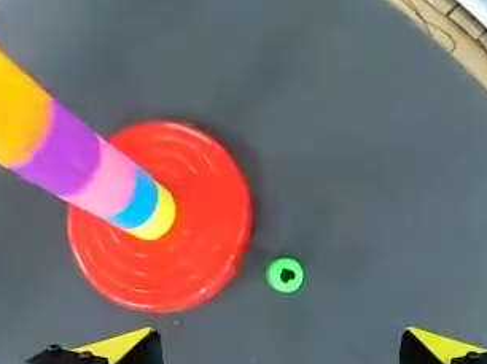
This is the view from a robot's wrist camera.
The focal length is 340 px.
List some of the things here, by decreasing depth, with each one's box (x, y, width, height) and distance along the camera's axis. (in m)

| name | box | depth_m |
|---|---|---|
| cardboard box | [449, 8, 35, 32] | 1.152 |
| green ring | [266, 258, 38, 36] | 0.287 |
| red plate | [68, 121, 183, 192] | 0.265 |

